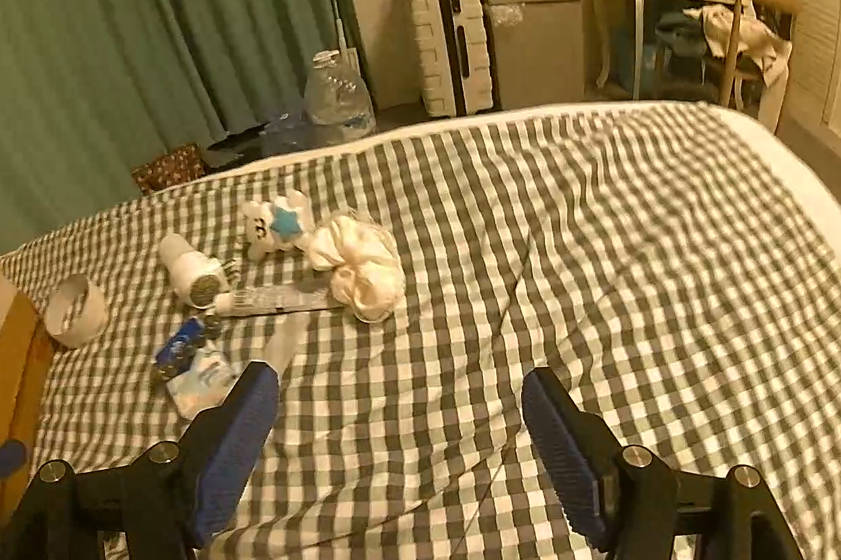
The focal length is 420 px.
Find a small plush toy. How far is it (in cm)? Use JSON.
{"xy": [275, 225], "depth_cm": 32.7}
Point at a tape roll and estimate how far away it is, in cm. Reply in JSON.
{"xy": [91, 320], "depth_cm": 33.1}
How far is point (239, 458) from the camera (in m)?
0.08
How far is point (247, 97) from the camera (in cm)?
185.9
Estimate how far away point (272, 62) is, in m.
1.75
